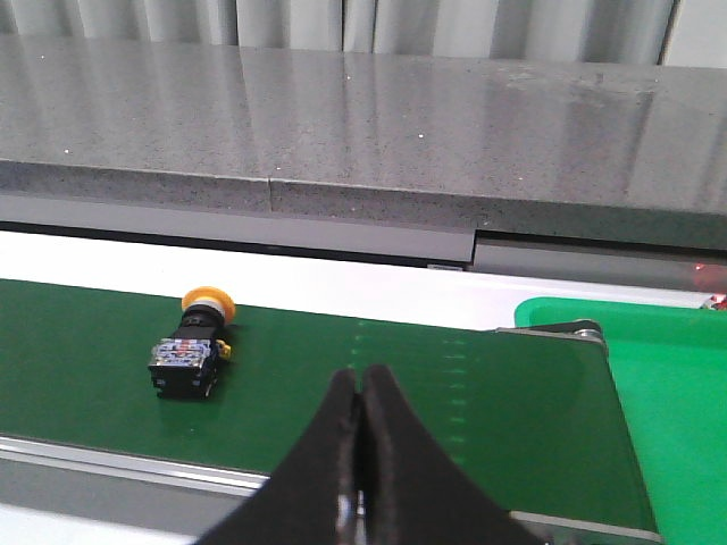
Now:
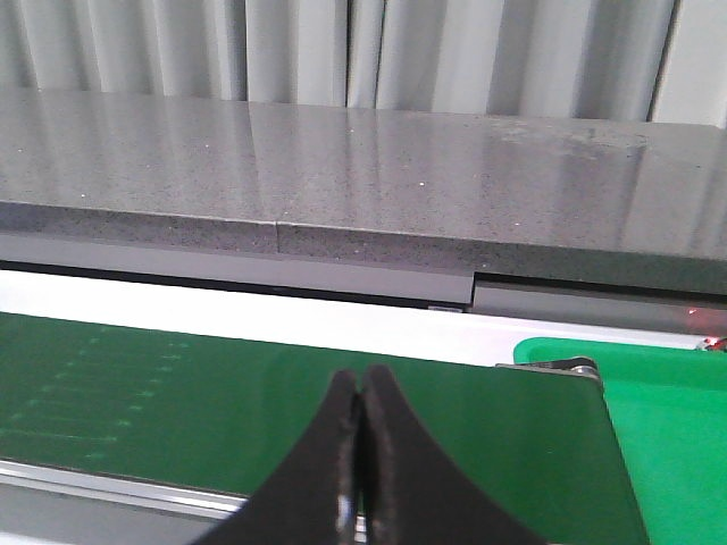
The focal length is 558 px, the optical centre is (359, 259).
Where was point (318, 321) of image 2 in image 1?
[315, 281]
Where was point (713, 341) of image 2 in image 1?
[720, 298]
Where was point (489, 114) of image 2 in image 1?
[492, 57]
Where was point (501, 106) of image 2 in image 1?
[505, 49]
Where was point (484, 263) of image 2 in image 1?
[486, 221]
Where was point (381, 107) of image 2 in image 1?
[379, 51]
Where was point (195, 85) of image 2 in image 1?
[183, 29]
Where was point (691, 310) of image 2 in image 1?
[698, 266]
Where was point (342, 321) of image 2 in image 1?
[339, 281]
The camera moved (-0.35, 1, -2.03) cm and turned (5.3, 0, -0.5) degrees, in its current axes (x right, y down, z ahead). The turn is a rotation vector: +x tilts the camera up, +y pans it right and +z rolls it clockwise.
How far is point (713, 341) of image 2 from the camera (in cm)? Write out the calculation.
In image 1: (720, 298)
Lens distortion: small
Corrected for the turn = (720, 298) rotated by (-5.3, 0, 0.5) degrees = (723, 354)
Disparity in y = 354 - 341 = 13 px
Pixels from centre = 354 - 259 = 95 px
Depth = (focal length * move down - pixels from centre * move ahead) / disparity = (558 * 1 - 95 * (-2.03)) / 13 = (558 - (-192.85)) / 13 = 750.85 / 13 = 57.8 cm
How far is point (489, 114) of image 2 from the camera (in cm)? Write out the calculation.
In image 1: (492, 57)
Lens distortion: small
Corrected for the turn = (492, 57) rotated by (-5.3, 0, 0.5) degrees = (490, 115)
Disparity in x = 490 - 489 = 1 px, too small to triangulate
Estimated depth ~ 111.1 cm
